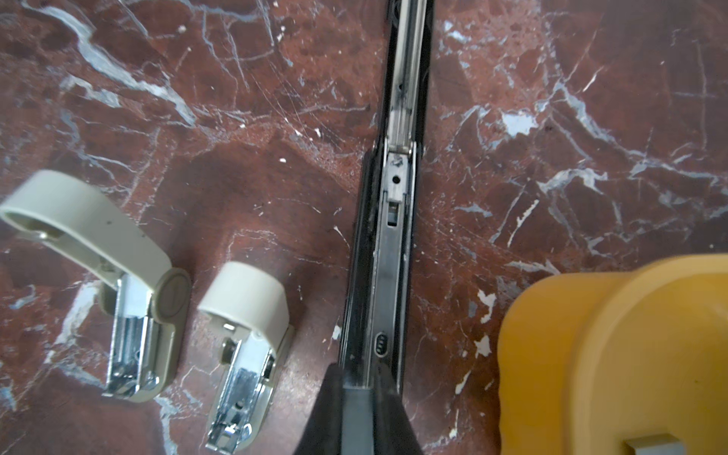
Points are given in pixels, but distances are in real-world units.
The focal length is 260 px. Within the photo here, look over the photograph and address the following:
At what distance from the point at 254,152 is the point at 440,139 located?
109 mm

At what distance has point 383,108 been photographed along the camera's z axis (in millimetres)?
144

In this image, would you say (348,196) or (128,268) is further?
(348,196)

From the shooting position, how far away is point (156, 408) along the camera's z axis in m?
0.139

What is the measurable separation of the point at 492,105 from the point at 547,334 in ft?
0.400

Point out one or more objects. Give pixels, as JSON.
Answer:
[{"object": "stapler", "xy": [388, 236]}]

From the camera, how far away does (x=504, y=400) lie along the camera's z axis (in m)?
0.128

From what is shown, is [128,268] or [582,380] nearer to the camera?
[582,380]

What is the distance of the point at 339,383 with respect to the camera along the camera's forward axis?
3.21 inches

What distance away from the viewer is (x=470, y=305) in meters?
0.145

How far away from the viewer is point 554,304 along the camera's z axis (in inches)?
4.25

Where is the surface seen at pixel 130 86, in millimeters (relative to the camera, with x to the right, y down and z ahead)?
(-133, -80, 152)

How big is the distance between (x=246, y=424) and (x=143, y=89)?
0.603ft

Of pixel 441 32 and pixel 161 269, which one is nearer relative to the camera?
pixel 161 269

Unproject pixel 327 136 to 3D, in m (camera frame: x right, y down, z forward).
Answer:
(-0.016, -0.051, 0.152)

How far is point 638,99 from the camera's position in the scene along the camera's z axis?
0.157m

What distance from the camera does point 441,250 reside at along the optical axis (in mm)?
148

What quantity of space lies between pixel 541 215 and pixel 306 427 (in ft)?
0.518
